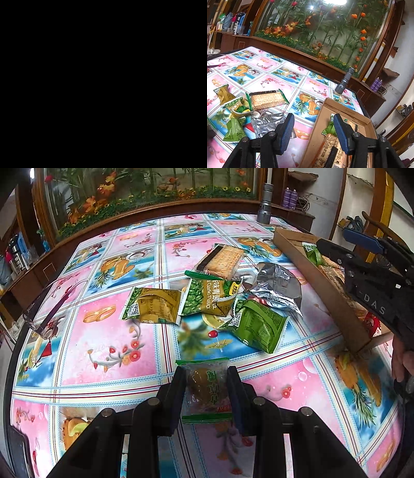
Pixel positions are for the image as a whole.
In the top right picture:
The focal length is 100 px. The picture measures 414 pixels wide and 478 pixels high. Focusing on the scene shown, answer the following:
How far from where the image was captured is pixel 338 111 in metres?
0.32

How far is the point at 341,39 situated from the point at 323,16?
41.4cm

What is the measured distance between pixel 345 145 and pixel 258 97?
0.696 feet

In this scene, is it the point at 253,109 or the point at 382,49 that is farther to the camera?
the point at 382,49

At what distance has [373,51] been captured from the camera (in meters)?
1.15

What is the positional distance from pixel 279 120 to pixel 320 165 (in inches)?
4.59

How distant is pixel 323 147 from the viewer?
157mm

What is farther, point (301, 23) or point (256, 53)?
point (301, 23)

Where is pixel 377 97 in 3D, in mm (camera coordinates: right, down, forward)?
(1054, 192, 1223)

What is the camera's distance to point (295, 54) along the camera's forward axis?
47.61 inches

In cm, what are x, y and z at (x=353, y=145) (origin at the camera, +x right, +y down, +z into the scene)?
(3.4, 4.9, 5.8)

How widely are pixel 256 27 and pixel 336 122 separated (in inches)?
63.35

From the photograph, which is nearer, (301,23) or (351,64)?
(301,23)

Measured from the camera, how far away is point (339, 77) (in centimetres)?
132.2

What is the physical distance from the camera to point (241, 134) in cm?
11.0

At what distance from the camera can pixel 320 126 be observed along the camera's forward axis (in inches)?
9.18

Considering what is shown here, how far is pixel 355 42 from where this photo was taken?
1.19 meters
